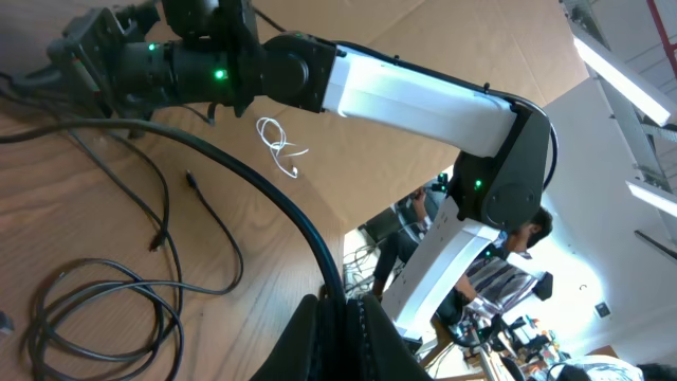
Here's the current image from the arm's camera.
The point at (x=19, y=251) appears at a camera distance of 0.29 metres.
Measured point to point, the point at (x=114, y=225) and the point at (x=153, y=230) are 0.05 metres apart.
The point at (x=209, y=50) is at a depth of 0.29 metres.
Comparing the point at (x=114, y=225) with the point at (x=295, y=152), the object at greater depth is the point at (x=295, y=152).
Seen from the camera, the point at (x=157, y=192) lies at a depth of 0.46 metres.
